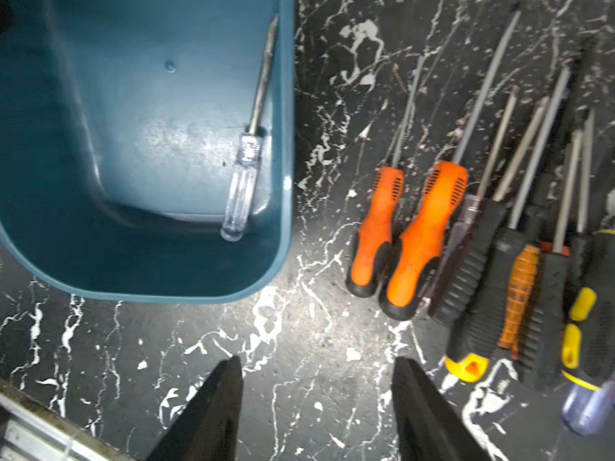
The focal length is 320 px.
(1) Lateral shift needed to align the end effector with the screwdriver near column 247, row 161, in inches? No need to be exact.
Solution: My estimate is 2in to the left.
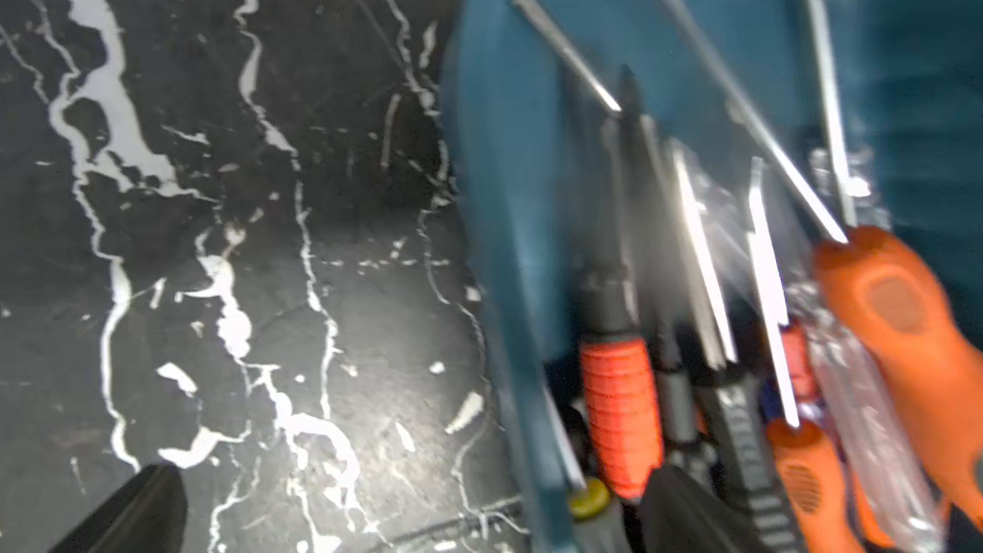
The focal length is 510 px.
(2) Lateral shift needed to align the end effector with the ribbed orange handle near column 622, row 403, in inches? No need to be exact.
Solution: My estimate is 2in to the right.
